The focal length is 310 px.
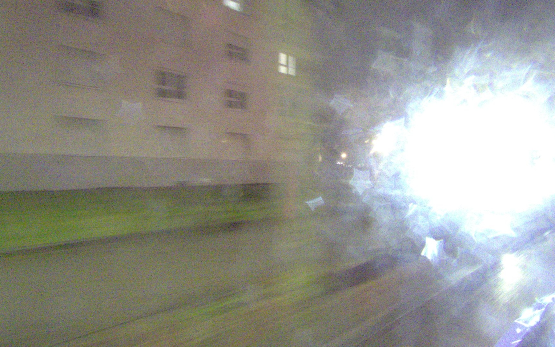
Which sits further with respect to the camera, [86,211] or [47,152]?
[47,152]

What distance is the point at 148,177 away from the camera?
46.8 ft

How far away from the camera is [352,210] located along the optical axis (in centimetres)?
929

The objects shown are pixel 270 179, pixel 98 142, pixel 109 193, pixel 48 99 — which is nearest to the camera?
pixel 109 193

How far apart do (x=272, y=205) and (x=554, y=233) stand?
716 cm

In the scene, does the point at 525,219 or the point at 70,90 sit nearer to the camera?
the point at 525,219

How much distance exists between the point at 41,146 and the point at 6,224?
7493 millimetres

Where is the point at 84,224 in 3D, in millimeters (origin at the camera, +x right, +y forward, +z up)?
(-3716, 5919, -951)

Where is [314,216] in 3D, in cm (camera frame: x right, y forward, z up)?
(99, 816, -111)

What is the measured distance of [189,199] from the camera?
33.3ft

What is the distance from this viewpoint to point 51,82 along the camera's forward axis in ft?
38.7

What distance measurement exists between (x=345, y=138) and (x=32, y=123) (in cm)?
4979

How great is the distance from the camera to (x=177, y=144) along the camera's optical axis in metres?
15.2

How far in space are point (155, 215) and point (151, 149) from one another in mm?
8059

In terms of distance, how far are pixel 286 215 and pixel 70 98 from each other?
10446 mm

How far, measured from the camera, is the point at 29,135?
37.6 ft

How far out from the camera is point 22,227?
5.61 metres

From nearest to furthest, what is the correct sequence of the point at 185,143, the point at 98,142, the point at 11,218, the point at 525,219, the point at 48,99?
1. the point at 11,218
2. the point at 525,219
3. the point at 48,99
4. the point at 98,142
5. the point at 185,143

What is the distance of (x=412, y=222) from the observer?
7851mm

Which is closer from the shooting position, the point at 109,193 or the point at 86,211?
the point at 86,211

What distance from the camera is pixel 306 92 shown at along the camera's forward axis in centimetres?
310

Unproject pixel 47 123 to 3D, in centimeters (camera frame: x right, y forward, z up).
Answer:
(-881, 1176, 185)

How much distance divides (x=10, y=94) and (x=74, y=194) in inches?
182
